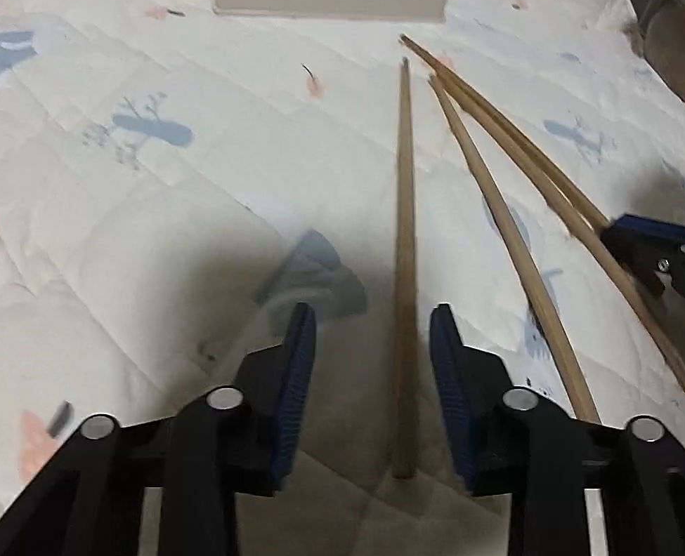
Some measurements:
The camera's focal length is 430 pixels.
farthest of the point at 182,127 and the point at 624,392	point at 182,127
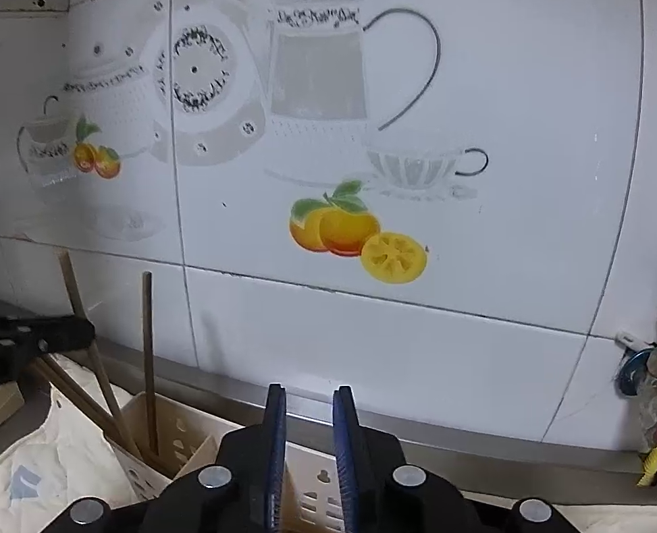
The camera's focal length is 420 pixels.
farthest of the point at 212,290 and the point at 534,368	point at 212,290
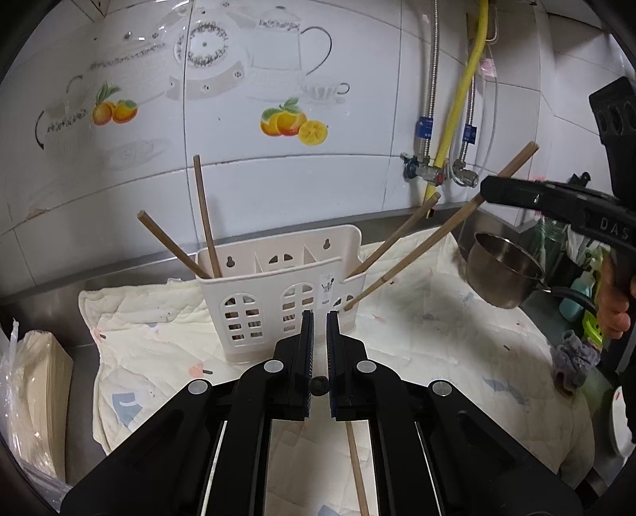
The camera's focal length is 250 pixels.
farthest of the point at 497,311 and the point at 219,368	point at 497,311
